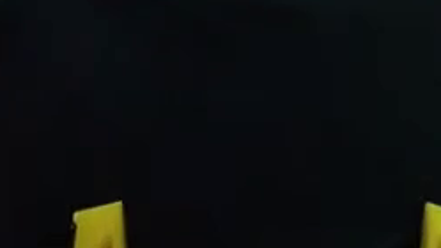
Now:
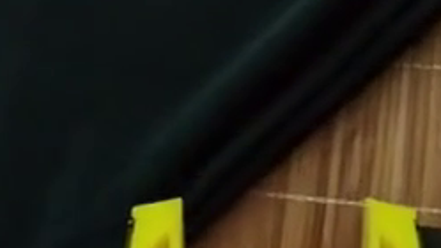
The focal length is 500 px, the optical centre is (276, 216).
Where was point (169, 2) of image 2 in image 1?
out of view
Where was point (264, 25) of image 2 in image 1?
out of view
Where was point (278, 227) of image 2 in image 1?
out of view
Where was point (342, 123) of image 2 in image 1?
out of view
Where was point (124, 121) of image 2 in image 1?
out of view
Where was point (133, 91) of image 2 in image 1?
out of view
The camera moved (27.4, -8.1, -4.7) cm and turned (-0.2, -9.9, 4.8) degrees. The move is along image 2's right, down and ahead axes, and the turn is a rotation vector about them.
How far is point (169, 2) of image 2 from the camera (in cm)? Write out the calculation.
Same point in image 1: out of view, so can't triangulate
Estimated depth: about 24.2 cm
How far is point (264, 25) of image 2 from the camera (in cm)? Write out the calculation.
Same point in image 1: out of view, so can't triangulate
Estimated depth: about 23.0 cm
